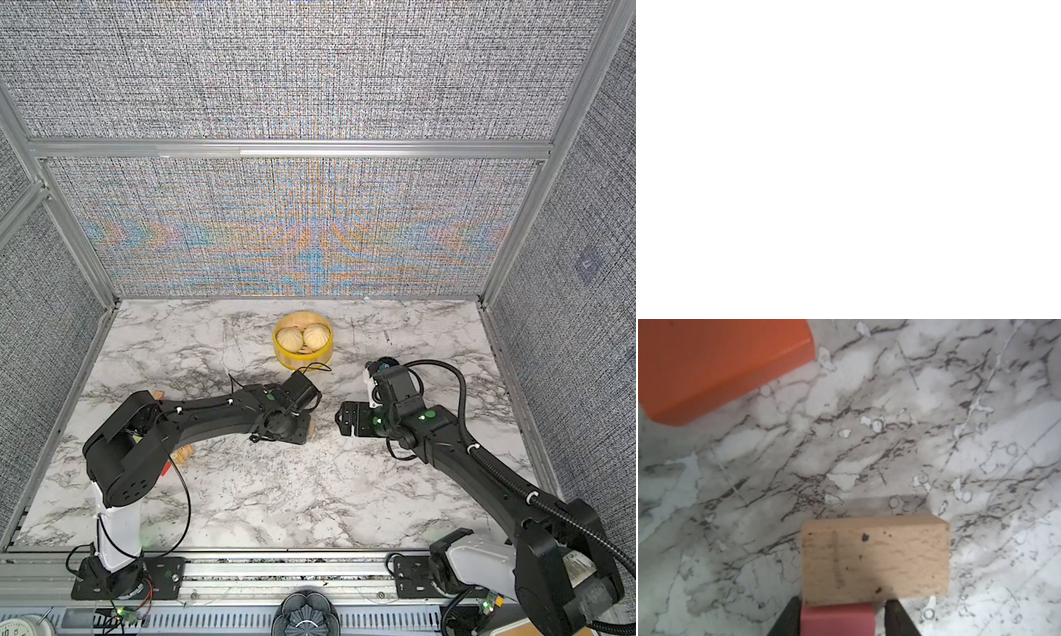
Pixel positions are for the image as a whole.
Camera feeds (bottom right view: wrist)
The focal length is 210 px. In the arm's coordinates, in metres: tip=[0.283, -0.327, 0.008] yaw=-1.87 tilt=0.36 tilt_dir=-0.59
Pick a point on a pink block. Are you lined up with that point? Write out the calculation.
Pink block: at (837, 633)
Spot straight below the gripper: (839, 609)
Gap right in the picture ≈ -0.002 m
Gap up in the picture ≈ -0.004 m
Picture right, in the arm's axes = (cos(yaw), sin(yaw)) = (cos(-1.87), sin(-1.87)) = (-0.295, -0.956)
Picture up, in the arm's axes = (-sin(yaw), cos(yaw)) = (0.956, -0.295)
Move = gap right × picture right + gap up × picture up = -0.002 × (-0.295, -0.956) + (-0.004) × (0.956, -0.295) = (-0.003, 0.003) m
Goal = tip + move = (0.283, -0.327) + (-0.003, 0.003) = (0.280, -0.324) m
Length of the move = √((-0.003)² + 0.003²) = 0.004 m
Lined up (within 0.02 m)? 0.004 < 0.02, so yes
